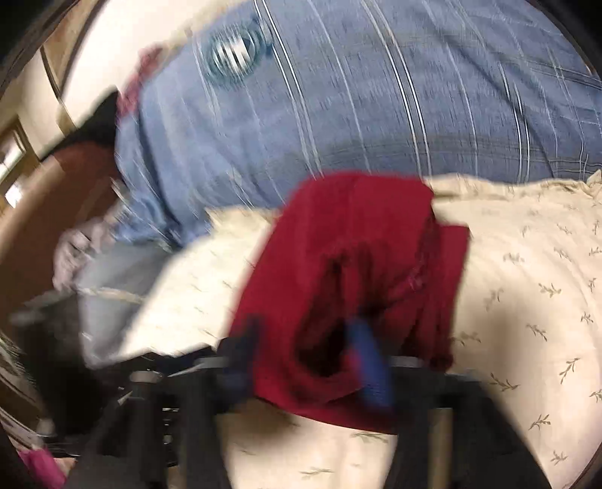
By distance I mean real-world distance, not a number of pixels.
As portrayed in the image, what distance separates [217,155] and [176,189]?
15.9cm

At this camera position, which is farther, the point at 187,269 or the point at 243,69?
the point at 187,269

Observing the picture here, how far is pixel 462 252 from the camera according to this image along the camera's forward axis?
180 millimetres

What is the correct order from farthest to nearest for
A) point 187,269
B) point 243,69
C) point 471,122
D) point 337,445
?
point 187,269, point 243,69, point 471,122, point 337,445

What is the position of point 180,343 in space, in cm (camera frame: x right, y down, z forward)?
(-17.8, 12.6, 28.3)

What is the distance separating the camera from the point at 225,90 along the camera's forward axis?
30.7 centimetres

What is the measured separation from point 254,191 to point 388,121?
0.245 metres

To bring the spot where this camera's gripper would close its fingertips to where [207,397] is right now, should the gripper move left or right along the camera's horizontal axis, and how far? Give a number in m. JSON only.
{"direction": "left", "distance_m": 0.033}

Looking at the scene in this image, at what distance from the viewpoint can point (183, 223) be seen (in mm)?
508

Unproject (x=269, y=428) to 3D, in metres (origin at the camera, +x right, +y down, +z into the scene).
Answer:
(-0.030, 0.145, 0.155)

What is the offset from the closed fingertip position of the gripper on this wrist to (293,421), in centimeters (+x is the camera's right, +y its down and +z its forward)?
(-1.0, 9.7, 2.5)

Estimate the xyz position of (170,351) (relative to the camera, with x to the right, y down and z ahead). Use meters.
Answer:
(-0.197, 0.140, 0.281)

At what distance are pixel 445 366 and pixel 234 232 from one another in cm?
38.4

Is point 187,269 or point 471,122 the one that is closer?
point 471,122

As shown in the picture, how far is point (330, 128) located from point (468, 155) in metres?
0.192

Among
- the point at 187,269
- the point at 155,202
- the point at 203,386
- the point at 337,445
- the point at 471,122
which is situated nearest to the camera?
the point at 203,386

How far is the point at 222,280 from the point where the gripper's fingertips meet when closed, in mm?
235

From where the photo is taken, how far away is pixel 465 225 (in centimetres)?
19.8

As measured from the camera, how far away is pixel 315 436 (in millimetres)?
139

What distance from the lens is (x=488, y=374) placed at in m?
0.109

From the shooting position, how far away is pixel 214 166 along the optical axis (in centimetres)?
38.9

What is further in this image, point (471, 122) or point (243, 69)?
point (243, 69)

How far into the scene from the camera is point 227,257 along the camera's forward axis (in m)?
0.368

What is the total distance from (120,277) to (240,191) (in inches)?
14.49

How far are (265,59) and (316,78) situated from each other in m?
0.094

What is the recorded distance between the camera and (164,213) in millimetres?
496

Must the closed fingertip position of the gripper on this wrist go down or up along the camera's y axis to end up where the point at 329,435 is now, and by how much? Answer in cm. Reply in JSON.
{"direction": "down", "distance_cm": 9.8}
